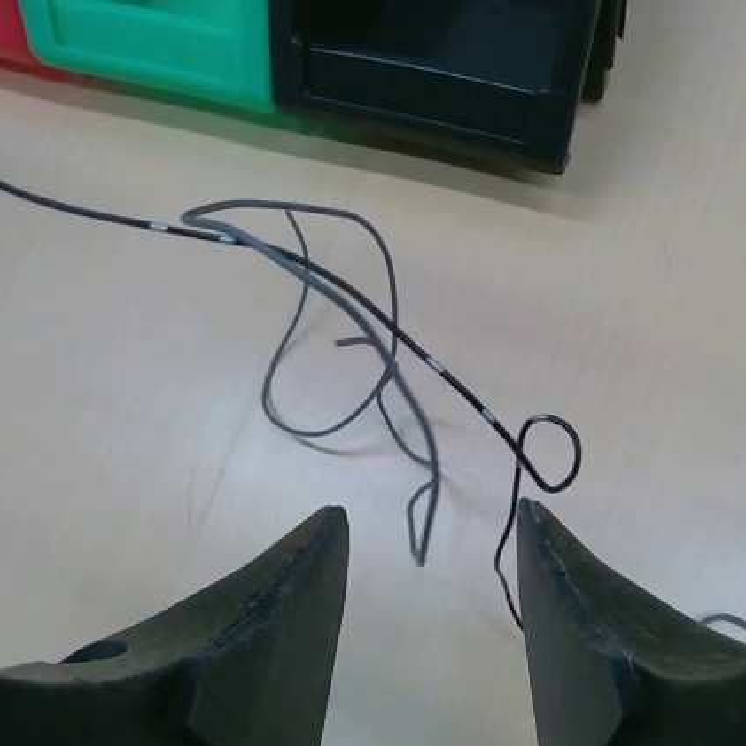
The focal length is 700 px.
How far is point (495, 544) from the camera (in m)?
0.243
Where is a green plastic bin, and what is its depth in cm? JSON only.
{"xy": [201, 48], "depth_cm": 27.4}
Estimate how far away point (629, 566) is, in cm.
23.4
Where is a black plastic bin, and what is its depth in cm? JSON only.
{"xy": [484, 78], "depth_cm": 24.6}
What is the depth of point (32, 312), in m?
0.299
